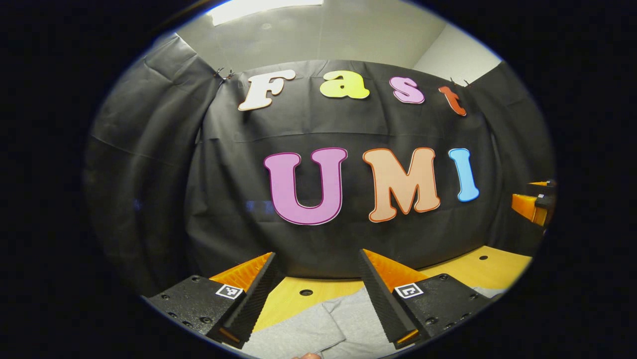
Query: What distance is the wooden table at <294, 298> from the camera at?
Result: 0.437 meters
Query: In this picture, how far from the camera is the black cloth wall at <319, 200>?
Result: 0.603 meters
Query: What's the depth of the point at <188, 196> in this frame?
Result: 0.556 meters
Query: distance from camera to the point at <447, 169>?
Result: 0.544 meters
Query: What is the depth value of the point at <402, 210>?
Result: 0.555 meters
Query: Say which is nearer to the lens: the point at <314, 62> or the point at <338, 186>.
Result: The point at <338, 186>
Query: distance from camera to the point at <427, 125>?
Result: 0.600 meters
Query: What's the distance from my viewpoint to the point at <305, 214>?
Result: 0.592 meters
